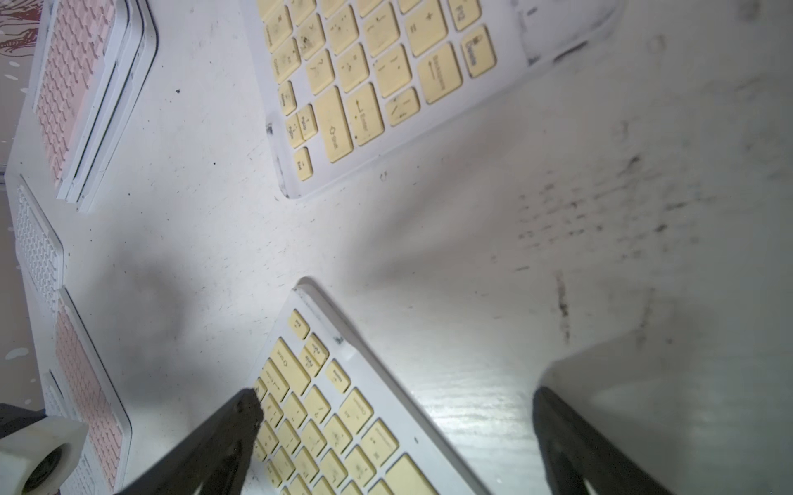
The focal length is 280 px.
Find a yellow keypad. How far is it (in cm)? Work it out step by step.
Location: (381, 29)
Opposite edges: (364, 34), (397, 24)
Apparent size = √((397 − 364)² + (34 − 24)²) = 34 px
Real size ≈ 1.5 cm
Distance = focal length × real size ÷ apparent size = 280 × 1.5 ÷ 34 = 12.4 cm
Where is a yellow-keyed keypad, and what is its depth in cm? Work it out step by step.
Location: (351, 64)
Opposite edges: (339, 77), (365, 58)
Apparent size = √((365 − 339)² + (77 − 58)²) = 32 px
Real size ≈ 1.5 cm
Distance = focal length × real size ÷ apparent size = 280 × 1.5 ÷ 32 = 13.1 cm
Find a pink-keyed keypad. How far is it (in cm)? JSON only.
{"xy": [84, 17], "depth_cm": 23.9}
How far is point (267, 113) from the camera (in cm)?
15.8
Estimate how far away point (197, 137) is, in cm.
19.5
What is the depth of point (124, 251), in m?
0.27
